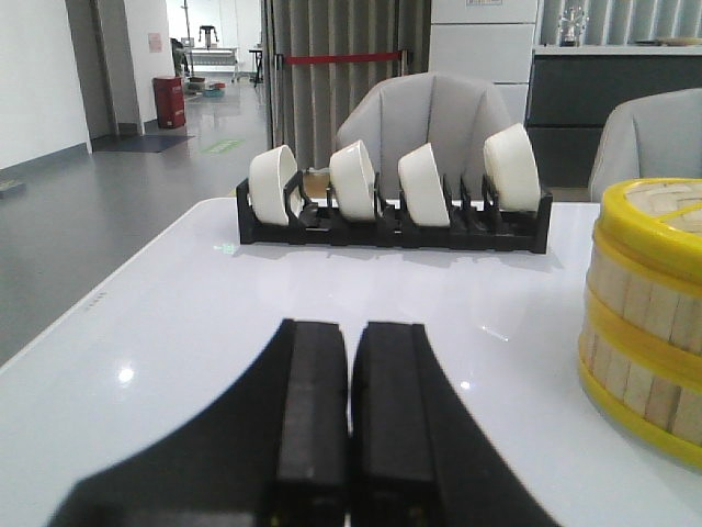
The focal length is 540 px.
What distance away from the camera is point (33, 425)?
0.39 metres

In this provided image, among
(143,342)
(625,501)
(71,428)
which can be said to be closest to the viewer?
(625,501)

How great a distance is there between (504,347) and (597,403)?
0.10 metres

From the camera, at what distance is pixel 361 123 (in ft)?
5.06

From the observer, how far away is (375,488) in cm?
7.3

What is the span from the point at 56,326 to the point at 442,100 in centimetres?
126.6

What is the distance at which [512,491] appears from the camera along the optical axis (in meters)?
0.07

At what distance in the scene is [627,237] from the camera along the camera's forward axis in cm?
36.5

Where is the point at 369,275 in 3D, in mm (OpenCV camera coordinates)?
(20, 43, 638)

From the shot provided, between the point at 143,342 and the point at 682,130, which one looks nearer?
the point at 143,342

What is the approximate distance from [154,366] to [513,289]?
379 mm

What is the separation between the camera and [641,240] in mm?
354

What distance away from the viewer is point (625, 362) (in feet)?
1.24

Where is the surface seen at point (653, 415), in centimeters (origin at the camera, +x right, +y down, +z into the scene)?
(20.2, 11.8, 36.5)

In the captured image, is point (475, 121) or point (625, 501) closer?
point (625, 501)

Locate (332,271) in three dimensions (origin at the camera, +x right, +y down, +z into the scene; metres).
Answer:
(-0.023, 0.039, 0.644)

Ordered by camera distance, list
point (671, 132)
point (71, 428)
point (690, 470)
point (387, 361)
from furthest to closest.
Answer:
point (671, 132)
point (71, 428)
point (690, 470)
point (387, 361)

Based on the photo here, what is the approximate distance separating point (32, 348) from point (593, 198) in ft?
2.87

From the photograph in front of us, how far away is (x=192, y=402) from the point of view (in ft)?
1.36

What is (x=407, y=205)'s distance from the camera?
0.70 m

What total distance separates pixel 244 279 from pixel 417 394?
552 millimetres

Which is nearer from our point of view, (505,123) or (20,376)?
(20,376)

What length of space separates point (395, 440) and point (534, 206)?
65.5 centimetres
